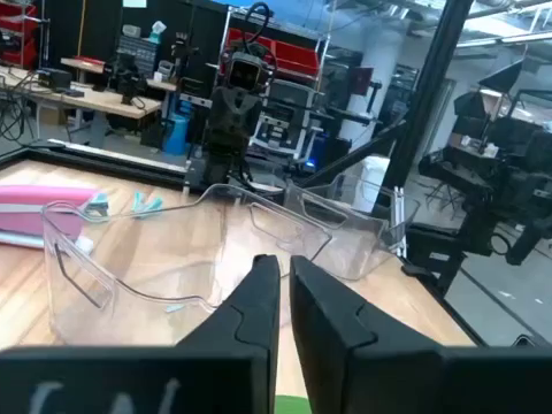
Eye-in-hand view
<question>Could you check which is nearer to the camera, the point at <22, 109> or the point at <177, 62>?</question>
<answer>point at <22, 109></answer>
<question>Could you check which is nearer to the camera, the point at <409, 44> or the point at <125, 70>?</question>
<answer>point at <125, 70></answer>
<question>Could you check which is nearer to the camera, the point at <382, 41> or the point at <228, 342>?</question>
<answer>point at <228, 342></answer>
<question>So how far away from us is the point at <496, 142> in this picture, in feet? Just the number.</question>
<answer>2.8</answer>
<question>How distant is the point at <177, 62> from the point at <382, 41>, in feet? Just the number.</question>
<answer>7.7</answer>
